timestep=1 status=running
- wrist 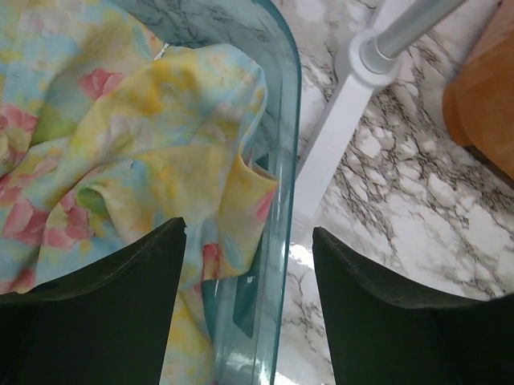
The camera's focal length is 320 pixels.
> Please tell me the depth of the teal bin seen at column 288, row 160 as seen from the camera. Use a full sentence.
The teal bin seen at column 288, row 160 lies at roughly 20.7 centimetres from the camera.
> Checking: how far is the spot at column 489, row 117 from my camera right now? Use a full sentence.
The spot at column 489, row 117 lies at roughly 27.5 centimetres from the camera.
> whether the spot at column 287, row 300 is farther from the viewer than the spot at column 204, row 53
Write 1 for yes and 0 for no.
1
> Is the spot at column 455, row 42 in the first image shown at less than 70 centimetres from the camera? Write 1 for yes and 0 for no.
1
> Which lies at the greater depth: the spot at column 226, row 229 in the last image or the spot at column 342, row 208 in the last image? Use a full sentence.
Seen from the camera, of the spot at column 226, row 229 in the last image and the spot at column 342, row 208 in the last image the further one is the spot at column 342, row 208 in the last image.
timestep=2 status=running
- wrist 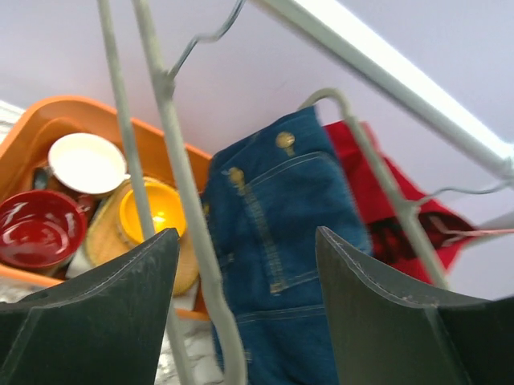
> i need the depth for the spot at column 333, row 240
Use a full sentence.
The spot at column 333, row 240 appears at a camera distance of 12.0 centimetres.
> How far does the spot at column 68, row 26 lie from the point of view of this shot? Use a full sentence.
The spot at column 68, row 26 is at a depth of 45.0 centimetres.
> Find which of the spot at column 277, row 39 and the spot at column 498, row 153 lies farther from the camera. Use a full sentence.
Between the spot at column 498, row 153 and the spot at column 277, row 39, the one that lies farther from the camera is the spot at column 277, row 39.
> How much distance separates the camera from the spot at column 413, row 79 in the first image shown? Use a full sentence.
Relative to the camera, the spot at column 413, row 79 in the first image shown sits at a depth of 32.9 centimetres.
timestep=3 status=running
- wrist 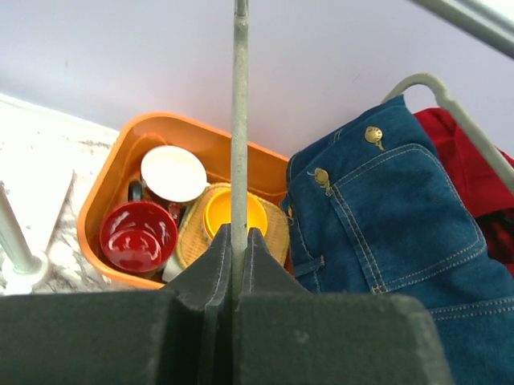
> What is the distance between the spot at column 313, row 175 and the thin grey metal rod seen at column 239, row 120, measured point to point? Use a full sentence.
The Euclidean distance from the spot at column 313, row 175 to the thin grey metal rod seen at column 239, row 120 measures 26.9 centimetres.
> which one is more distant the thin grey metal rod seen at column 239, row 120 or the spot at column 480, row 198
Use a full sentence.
Measured from the camera, the farther of the thin grey metal rod seen at column 239, row 120 and the spot at column 480, row 198 is the spot at column 480, row 198.
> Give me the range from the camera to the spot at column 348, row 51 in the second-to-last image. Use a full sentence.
The spot at column 348, row 51 in the second-to-last image has a depth from the camera of 15.4 centimetres.
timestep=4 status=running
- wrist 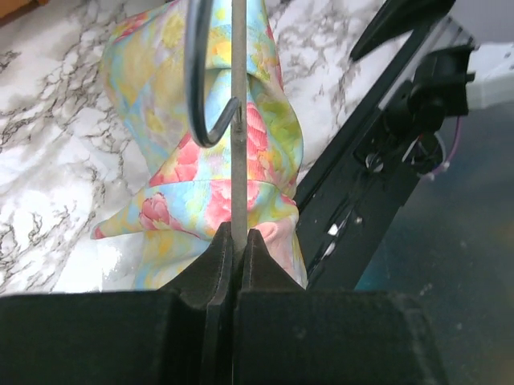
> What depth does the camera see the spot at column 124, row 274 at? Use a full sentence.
The estimated depth of the spot at column 124, row 274 from the camera is 35.7 centimetres.
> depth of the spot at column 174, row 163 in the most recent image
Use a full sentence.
Looking through the camera, the spot at column 174, row 163 in the most recent image is about 18.6 centimetres away.
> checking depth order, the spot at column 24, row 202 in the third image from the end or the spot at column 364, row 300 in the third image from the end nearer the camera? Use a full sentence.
Looking at the spot at column 24, row 202 in the third image from the end and the spot at column 364, row 300 in the third image from the end, what sits nearer the lens is the spot at column 364, row 300 in the third image from the end.
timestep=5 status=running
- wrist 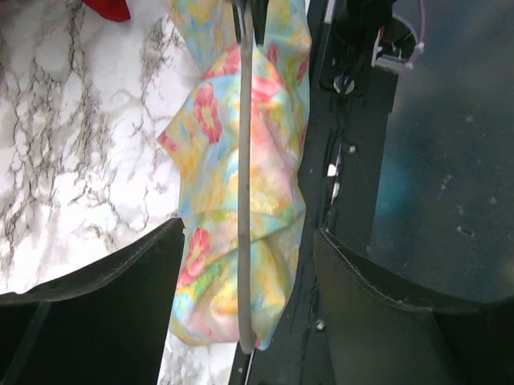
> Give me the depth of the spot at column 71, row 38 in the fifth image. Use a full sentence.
The image puts the spot at column 71, row 38 in the fifth image at a depth of 43.7 centimetres.
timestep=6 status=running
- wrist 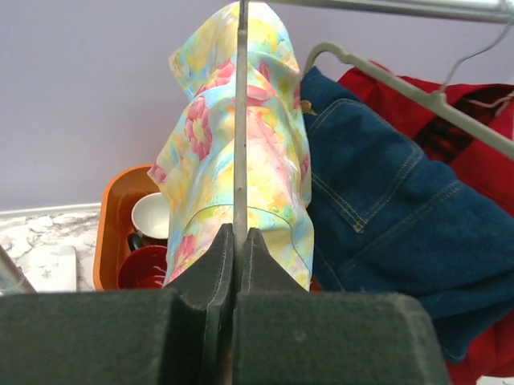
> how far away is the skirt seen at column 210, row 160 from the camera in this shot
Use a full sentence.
The camera is separated from the skirt seen at column 210, row 160 by 20.0 centimetres.
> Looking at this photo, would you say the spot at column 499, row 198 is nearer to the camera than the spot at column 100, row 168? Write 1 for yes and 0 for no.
1
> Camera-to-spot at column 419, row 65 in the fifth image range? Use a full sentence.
The distance from the camera to the spot at column 419, row 65 in the fifth image is 47.8 centimetres.
